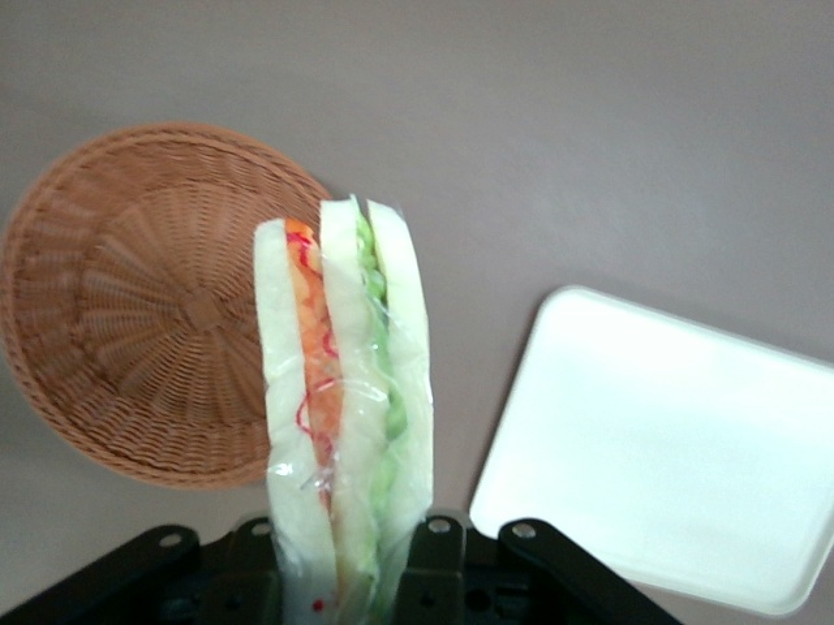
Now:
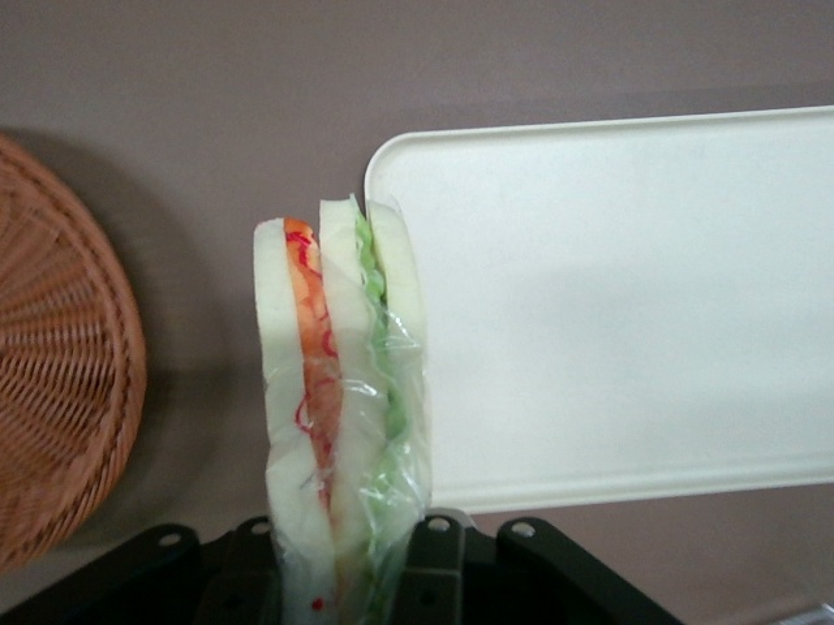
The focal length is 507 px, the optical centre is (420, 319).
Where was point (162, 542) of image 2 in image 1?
on the gripper
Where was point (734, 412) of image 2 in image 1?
[708, 542]
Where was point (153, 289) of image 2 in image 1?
hidden
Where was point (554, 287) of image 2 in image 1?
[629, 420]
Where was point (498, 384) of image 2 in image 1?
[565, 471]
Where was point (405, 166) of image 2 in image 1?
[568, 306]
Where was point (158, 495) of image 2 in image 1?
hidden
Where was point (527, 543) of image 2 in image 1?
on the gripper
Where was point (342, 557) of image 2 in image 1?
moved
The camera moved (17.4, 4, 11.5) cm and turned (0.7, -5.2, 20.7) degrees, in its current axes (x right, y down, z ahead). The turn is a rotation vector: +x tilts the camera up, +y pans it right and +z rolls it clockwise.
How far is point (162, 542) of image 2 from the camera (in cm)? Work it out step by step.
Same point in image 1: it moves with the camera, so can't triangulate
Depth ≈ 10.9 cm
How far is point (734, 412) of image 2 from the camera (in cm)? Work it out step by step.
Same point in image 1: (708, 542)
Lens distortion: small
Without the rotation = (708, 542) rotated by (-0.7, 5.2, -20.7) degrees = (841, 431)
Disparity in x = 841 − 734 = 107 px
Pixels from centre = 841 − 420 = 421 px
Depth = (focal length × move right − pixels from centre × move ahead) ÷ disparity = (507 × 17.4 − 421 × 11.5) ÷ 107 = (8821.8 − 4841.5) ÷ 107 = 3980.3 ÷ 107 = 37.2 cm
